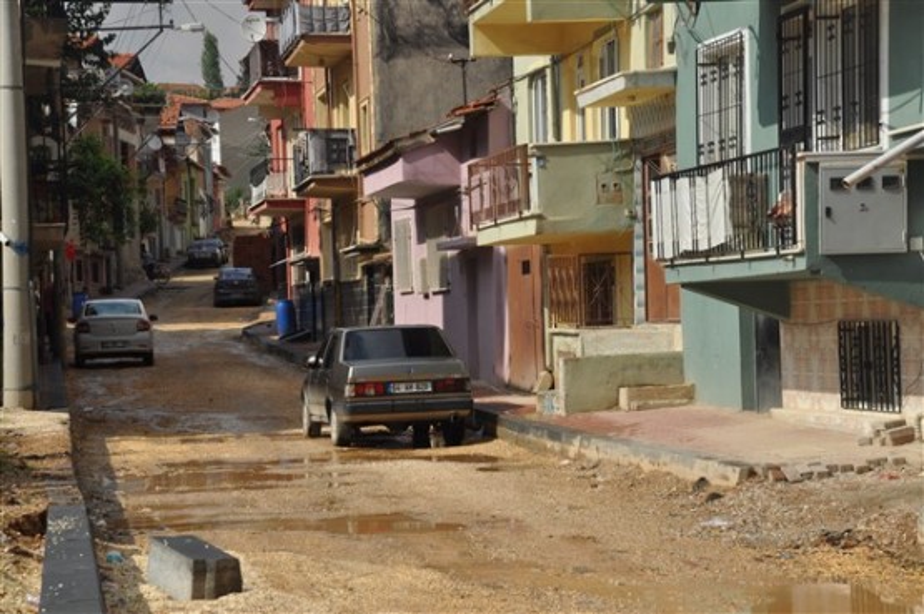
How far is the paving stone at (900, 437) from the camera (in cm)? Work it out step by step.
Opposite edges: (880, 442), (915, 434)
Real span ≈ 34.1 cm
Span in the image = √((915 − 880)² + (442 − 434)²) = 36 px
Focal length ≈ 1670 px
Distance = focal length × real span / span in the image = 1670 × 34.1 / 36 = 1581.9 cm
